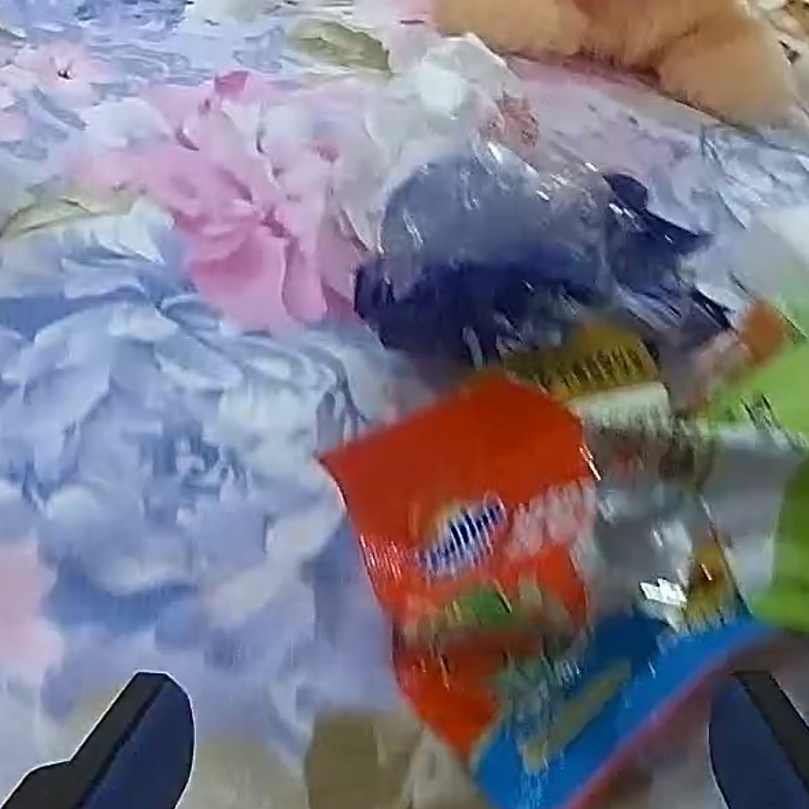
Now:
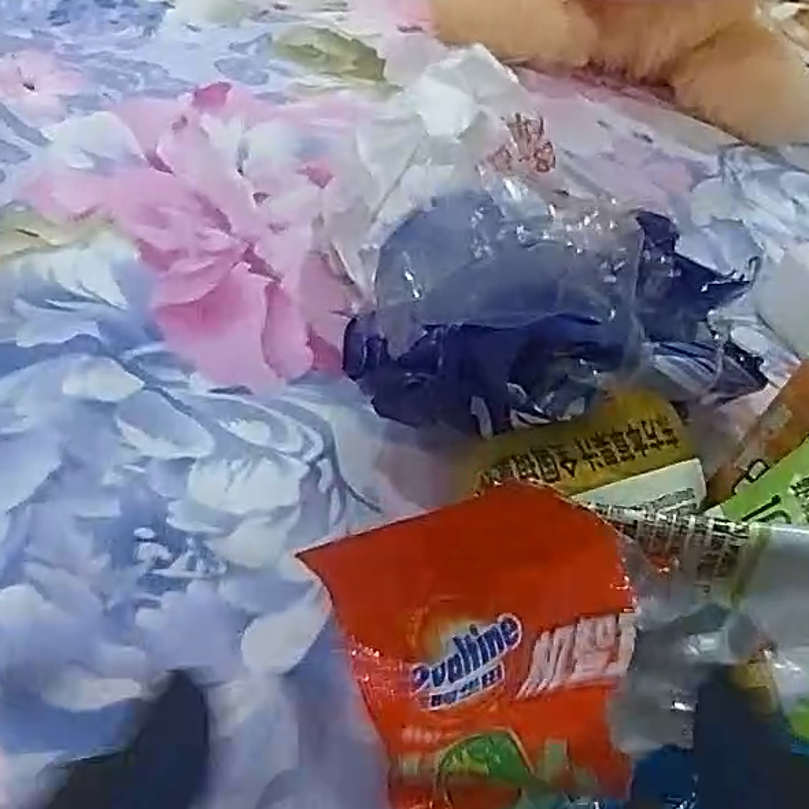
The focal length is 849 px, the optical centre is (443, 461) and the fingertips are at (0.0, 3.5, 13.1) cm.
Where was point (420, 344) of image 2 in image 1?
[419, 285]
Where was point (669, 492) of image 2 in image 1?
[636, 408]
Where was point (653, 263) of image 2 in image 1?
[621, 217]
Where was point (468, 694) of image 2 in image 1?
[460, 567]
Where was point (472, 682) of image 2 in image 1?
[463, 556]
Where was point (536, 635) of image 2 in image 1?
[516, 511]
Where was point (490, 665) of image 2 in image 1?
[478, 541]
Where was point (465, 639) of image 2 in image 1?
[457, 522]
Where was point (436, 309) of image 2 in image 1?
[433, 252]
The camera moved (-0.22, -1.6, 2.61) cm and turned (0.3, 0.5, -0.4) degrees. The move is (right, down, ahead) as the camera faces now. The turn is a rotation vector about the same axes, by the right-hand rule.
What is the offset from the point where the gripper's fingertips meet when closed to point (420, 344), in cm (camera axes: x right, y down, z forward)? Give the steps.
In image 1: (419, 285)
Lens distortion: small
With the camera's turn undone = (419, 285) rotated by (-0.3, -0.5, 0.4) degrees = (413, 289)
Shift in y = 289 - 344 = -55 px
Pixels from centre = 289 - 461 = -172 px
Depth = (focal length * move down - pixels from centre * move ahead) / shift = (849 * (-1.6) - (-172) * 2.61) / (-55) = (-1358.4 - (-448.92)) / (-55) = -909.48 / (-55) = 16.5 cm
Right of the camera = (x - centre x) * depth / focal length = (420 - 443) * 16.5 / 849 = -0.4 cm
Down from the camera = (y - centre y) * depth / focal length = (344 - 461) * 16.5 / 849 = -2.3 cm
Offset = (right, down, depth) - fingertips = (-0.4, -2.3, 16.5) - (0.0, 3.5, 13.1) = (-0.4, -5.8, 3.4) cm
Would the fingertips close on that exact spot? no
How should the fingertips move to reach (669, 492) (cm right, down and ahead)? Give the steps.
In image 1: (636, 408)
Lens distortion: small
With the camera's turn undone = (636, 408) rotated by (-0.3, -0.5, 0.4) degrees = (629, 414)
Shift in y = 414 - 492 = -78 px
Pixels from centre = 414 - 461 = -47 px
Depth = (focal length * move down - pixels from centre * move ahead) / shift = (849 * (-1.6) - (-47) * 2.61) / (-78) = (-1358.4 - (-122.67)) / (-78) = -1235.73 / (-78) = 15.8 cm
Right of the camera: about 4.4 cm
Down from the camera: about 0.6 cm
Offset = (right, down, depth) - fingertips = (4.4, 0.6, 15.8) - (0.0, 3.5, 13.1) = (4.4, -2.9, 2.7) cm
Would the fingertips close on that exact spot? no
